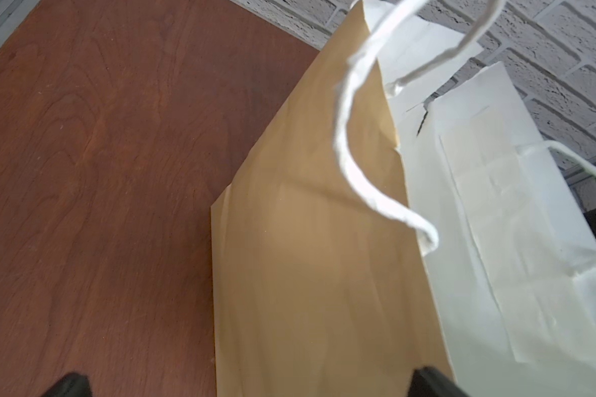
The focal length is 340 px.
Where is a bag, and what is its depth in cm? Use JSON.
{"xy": [343, 302], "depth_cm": 16.9}
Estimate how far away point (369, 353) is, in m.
0.149
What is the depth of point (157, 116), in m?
0.414
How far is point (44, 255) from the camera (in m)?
0.302
